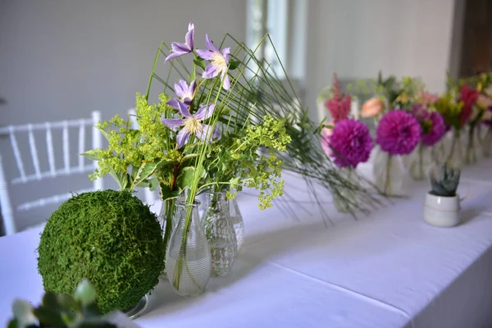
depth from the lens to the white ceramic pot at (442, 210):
152 centimetres
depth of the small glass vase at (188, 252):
114 centimetres
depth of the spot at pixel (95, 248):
103 centimetres
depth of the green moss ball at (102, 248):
103 centimetres
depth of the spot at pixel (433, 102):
206 centimetres
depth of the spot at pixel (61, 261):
103 centimetres
